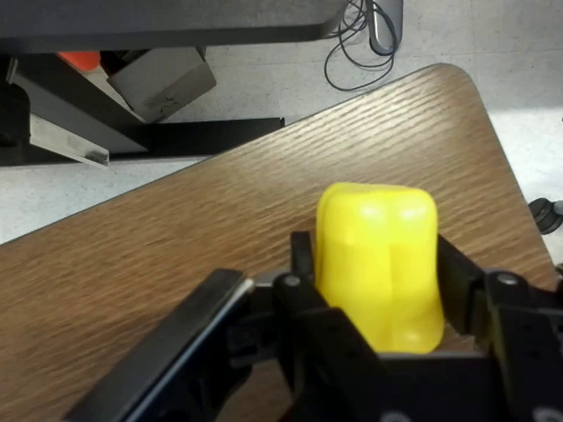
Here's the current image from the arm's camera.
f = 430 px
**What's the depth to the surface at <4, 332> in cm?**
21.0 cm

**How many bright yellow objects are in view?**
Just one.

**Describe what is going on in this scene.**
A black gripper is holding or closing around a smooth, glossy yellow object above a brown wood-grain tabletop with a rounded corner. Beyond the tabletop is a pale floor with a loose dark cable, a grey boxy item and parts of dark furniture or framework.

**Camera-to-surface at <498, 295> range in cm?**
11.3 cm

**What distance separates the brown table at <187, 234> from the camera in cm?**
21.1 cm

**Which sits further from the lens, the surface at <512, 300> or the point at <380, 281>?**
the point at <380, 281>

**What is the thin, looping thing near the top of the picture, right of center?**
It is a dark cable or cord, lying in loops over the pale floor.

